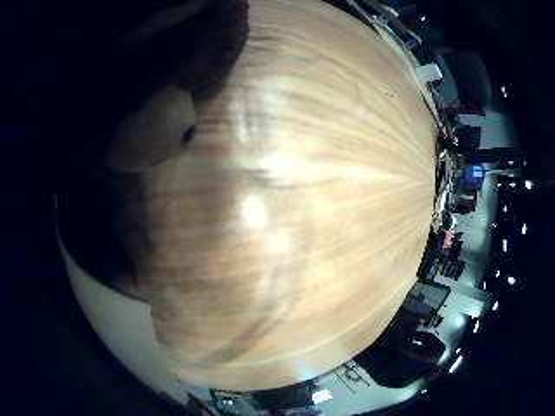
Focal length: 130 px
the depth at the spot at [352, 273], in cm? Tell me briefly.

Roughly 7.2 centimetres from the viewpoint.

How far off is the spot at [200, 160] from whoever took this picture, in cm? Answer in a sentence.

Its depth is about 4.0 centimetres.

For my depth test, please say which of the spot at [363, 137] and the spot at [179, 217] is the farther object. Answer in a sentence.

That's the spot at [363, 137].

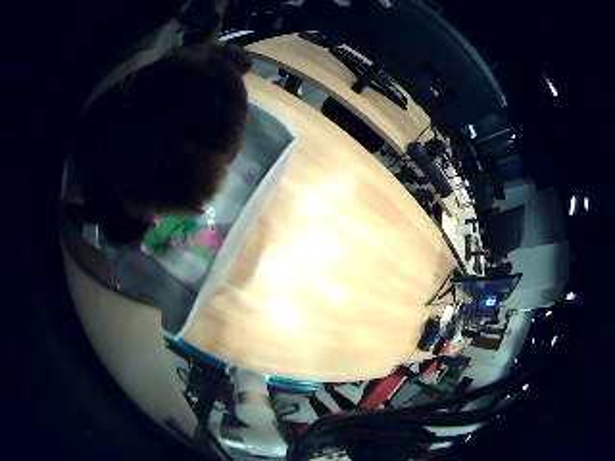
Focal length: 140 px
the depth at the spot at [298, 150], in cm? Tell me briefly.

Roughly 36.9 centimetres from the viewpoint.

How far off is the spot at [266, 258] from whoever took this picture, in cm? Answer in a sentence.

Its depth is about 29.6 centimetres.

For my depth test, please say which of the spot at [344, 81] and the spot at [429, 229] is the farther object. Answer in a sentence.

That's the spot at [429, 229].

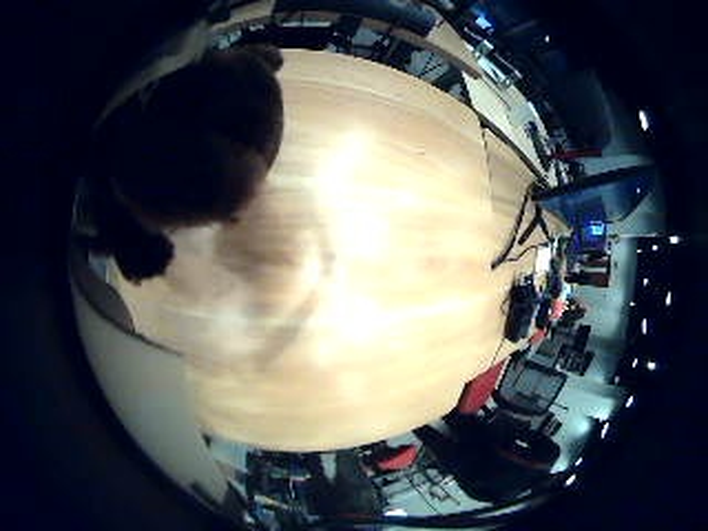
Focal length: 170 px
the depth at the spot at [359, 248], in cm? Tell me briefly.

Roughly 19.8 centimetres from the viewpoint.

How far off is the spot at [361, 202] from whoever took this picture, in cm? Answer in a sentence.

Its depth is about 19.9 centimetres.

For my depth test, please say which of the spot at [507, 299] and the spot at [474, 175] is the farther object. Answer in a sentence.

That's the spot at [507, 299].

